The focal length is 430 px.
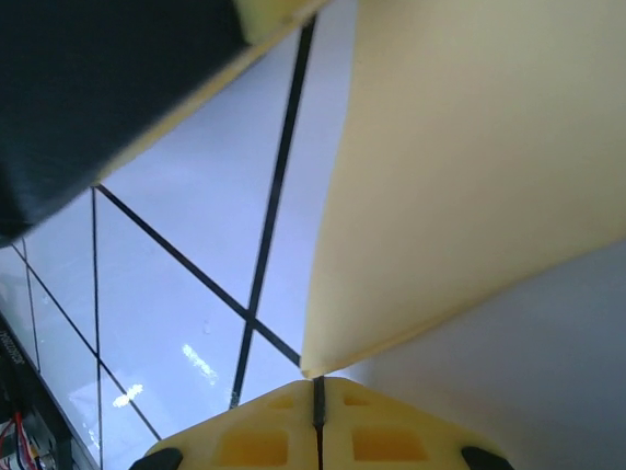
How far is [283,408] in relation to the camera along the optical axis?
7.7 centimetres

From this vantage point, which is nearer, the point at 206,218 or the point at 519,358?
the point at 519,358

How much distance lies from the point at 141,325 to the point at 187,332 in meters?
0.04

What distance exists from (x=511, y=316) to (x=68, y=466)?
1.187 ft

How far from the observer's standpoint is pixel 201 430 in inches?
2.67

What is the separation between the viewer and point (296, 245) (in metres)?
0.10

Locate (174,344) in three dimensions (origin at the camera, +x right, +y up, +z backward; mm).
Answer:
(-52, -41, -160)

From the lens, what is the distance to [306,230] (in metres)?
0.10

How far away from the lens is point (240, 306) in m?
0.13

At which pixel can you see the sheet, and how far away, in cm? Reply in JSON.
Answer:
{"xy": [475, 162], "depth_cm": 7.2}

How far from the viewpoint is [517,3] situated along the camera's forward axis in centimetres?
6.3

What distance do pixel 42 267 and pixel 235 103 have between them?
21.0cm

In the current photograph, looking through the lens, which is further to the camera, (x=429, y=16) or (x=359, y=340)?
(x=359, y=340)

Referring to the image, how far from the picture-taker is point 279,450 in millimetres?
70

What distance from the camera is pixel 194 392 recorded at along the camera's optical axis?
15.8 centimetres

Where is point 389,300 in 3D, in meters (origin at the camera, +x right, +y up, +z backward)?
(0.016, -0.014, -0.090)

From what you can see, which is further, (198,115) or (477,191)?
(198,115)

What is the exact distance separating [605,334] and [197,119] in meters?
0.10
